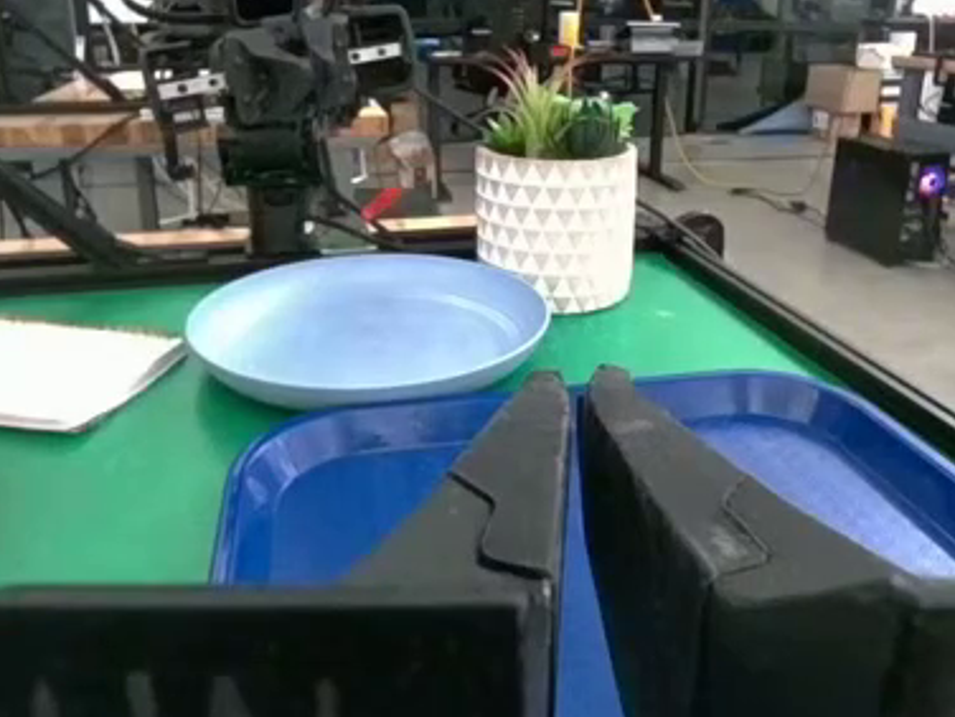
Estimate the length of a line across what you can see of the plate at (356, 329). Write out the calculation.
Physical size ≈ 23.9 cm
Opposite edges: (189, 344), (546, 312)
Apparent size = √((546 - 189)² + (344 - 312)²) = 358 px
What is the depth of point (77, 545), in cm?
38.0
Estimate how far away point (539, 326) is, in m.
0.552
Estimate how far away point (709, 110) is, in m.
5.297
